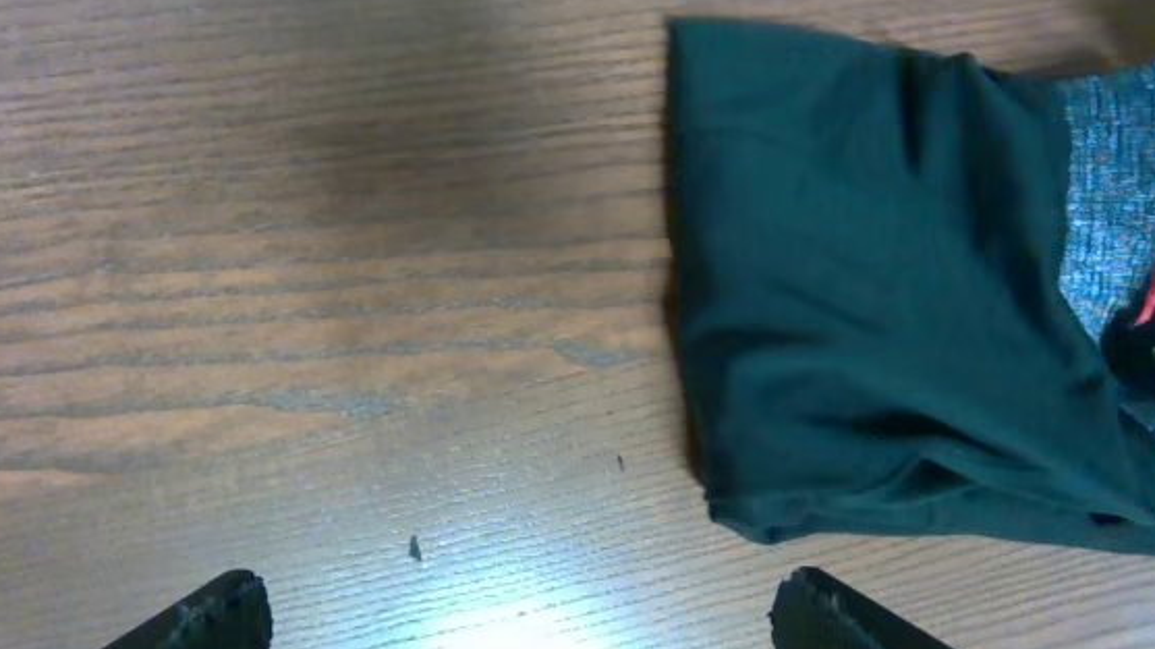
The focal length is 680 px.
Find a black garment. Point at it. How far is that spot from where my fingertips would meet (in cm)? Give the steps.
Where the fingertips would meet: pixel (519, 604), depth: about 9.5 cm
Black garment: pixel (905, 388), depth: about 24.9 cm
Ahead = object depth - fingertip depth = 24.9 - 9.5 = 15.4 cm
Right of the fingertips: about 14.2 cm
Down from the fingertips: about -2.5 cm
Distance = sqrt(ahead^2 + right^2 + down^2) = sqrt(15.4^2 + 14.2^2 + (-2.5)^2) = 21.1 cm
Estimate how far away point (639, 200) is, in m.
0.258
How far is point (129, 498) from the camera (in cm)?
22.9
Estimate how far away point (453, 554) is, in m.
0.242
